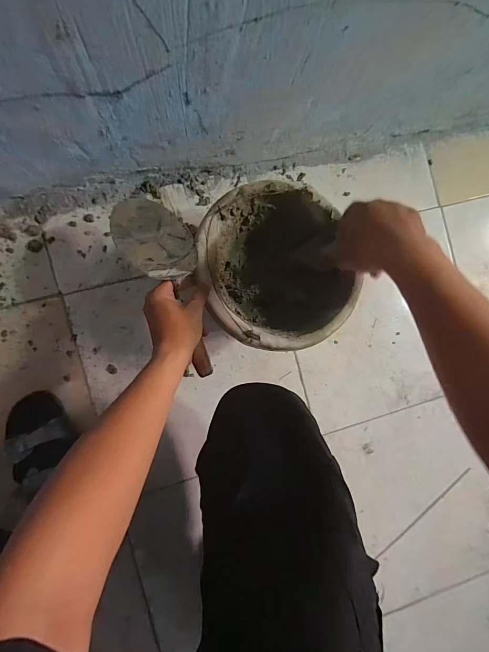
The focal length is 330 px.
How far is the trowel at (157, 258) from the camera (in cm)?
45.4
